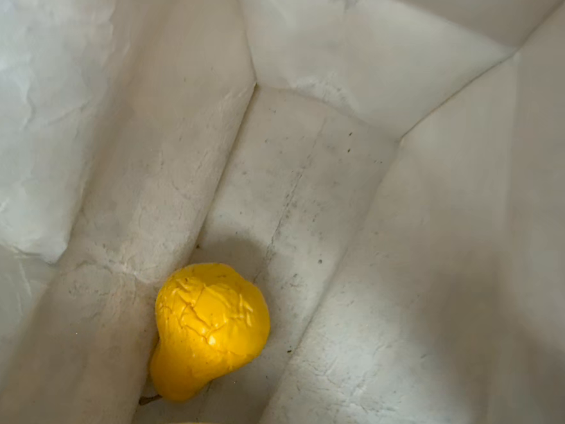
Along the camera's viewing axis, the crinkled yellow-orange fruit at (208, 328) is 23.3cm out.
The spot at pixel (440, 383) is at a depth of 23.7cm.
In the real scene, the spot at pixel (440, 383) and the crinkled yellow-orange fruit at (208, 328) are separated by 11.9cm, point to point.
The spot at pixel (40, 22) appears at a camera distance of 11.3cm.
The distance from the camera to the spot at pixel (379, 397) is 24.9cm.
